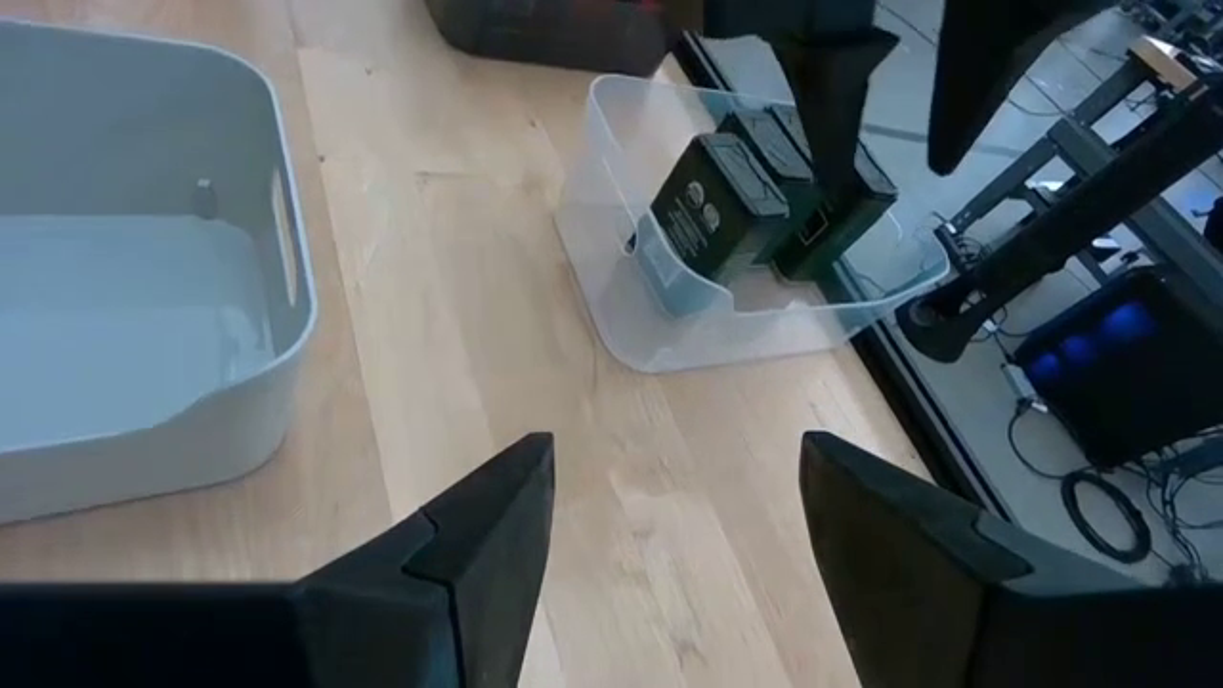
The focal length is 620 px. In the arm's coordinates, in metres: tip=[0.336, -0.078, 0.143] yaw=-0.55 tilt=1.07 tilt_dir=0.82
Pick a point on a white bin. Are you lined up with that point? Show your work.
White bin: at (159, 283)
Going straight down, the gripper lands at: (498, 646)
Error right in the image ≈ -0.154 m
Error up in the image ≈ 0.117 m
Image right, in the arm's axes = (cos(yaw), sin(yaw)) = (cos(-0.55), sin(-0.55)) = (0.853, -0.523)
Image up, in the arm's axes = (-sin(yaw), cos(yaw)) = (0.523, 0.853)
Move = error right * image right + error up * image up = -0.154 * (0.853, -0.523) + 0.117 * (0.523, 0.853) = (-0.070, 0.180) m
New position = tip + move = (0.336, -0.078) + (-0.070, 0.180) = (0.266, 0.102) m
Distance to move = sqrt((-0.070)^2 + 0.180^2) = 0.193 m
Lined up (within 0.02 m)? 0.193 >= 0.02, so no
